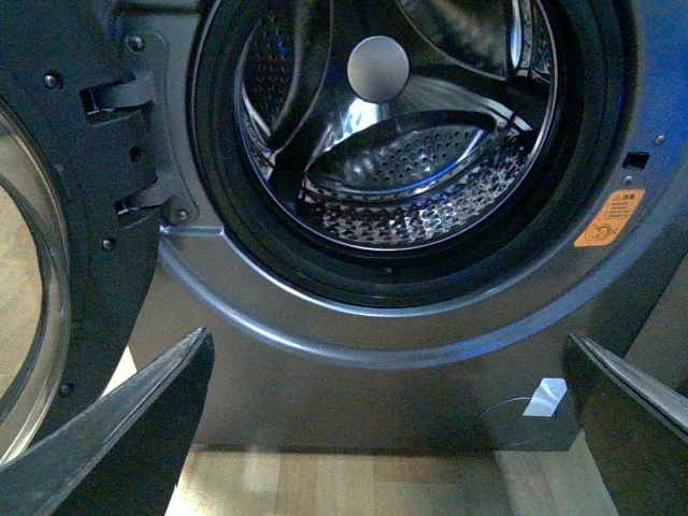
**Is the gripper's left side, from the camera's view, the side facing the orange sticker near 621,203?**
No.

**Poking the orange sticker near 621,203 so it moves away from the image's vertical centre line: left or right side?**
Left.

